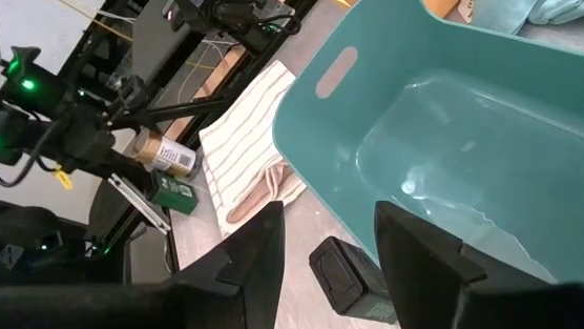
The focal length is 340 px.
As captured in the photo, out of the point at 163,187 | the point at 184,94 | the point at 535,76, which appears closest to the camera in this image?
the point at 535,76

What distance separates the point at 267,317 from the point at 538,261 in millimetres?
250

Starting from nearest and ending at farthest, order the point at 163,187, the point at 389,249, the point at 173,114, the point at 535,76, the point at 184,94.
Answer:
the point at 389,249, the point at 535,76, the point at 163,187, the point at 173,114, the point at 184,94

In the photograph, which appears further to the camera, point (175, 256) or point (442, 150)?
point (175, 256)

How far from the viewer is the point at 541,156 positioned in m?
0.268

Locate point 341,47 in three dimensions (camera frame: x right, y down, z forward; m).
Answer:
(0.049, -0.114, 0.329)

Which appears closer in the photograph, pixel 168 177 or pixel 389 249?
pixel 389 249

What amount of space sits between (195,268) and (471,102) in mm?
337

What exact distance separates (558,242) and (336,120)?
218mm

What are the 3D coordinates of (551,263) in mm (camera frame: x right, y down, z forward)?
(185, 70, 236)

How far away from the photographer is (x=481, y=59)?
0.961ft

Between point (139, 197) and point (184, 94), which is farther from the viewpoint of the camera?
point (184, 94)

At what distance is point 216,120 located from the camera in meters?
0.661

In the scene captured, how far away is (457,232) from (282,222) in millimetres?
247

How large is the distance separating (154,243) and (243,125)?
0.294 m

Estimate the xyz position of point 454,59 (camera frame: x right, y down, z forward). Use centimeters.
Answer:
(16.0, -10.3, 32.7)

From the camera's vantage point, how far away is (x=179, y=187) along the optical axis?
1.967ft

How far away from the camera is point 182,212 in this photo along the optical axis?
635mm

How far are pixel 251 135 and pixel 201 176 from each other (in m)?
0.154

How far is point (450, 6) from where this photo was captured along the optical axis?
1.236 feet

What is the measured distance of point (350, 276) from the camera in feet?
0.833

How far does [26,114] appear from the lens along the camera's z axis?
452 millimetres

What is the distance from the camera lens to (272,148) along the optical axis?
50.2 centimetres
